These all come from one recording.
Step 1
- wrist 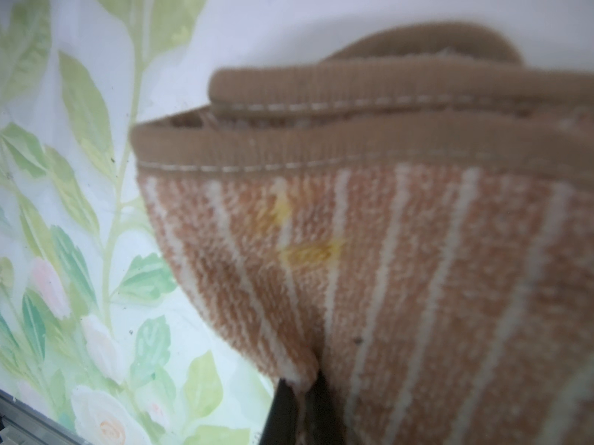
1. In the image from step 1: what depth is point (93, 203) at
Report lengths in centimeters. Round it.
13 cm
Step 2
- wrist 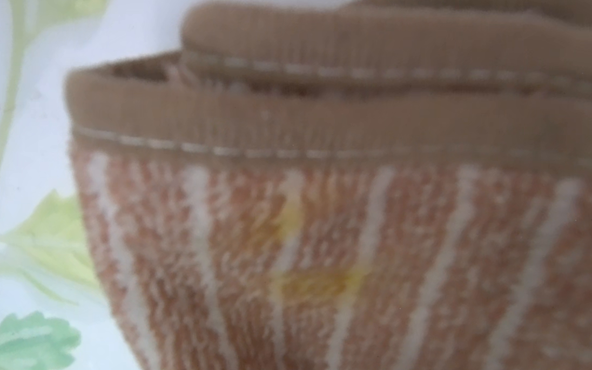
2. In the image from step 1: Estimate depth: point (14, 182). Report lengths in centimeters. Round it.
15 cm
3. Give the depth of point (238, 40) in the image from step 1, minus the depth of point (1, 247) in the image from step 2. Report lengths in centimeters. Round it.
-2 cm
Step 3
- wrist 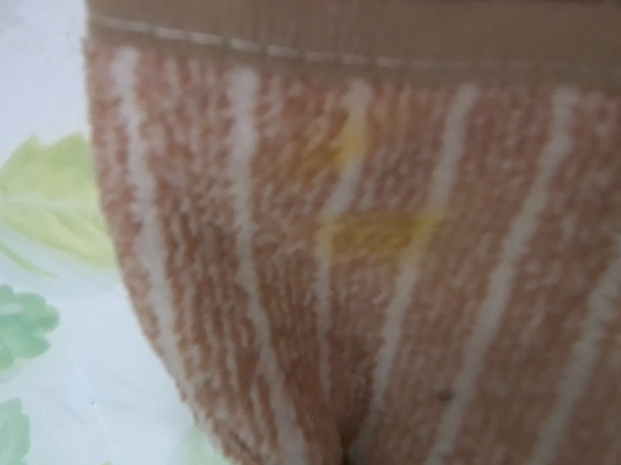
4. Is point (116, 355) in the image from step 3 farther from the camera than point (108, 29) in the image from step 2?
yes
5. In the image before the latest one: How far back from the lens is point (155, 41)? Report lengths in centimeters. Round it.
9 cm
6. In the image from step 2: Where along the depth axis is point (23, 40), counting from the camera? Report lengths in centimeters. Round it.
9 cm
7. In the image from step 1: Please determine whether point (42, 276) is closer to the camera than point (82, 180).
no
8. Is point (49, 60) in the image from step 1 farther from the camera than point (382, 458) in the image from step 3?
yes
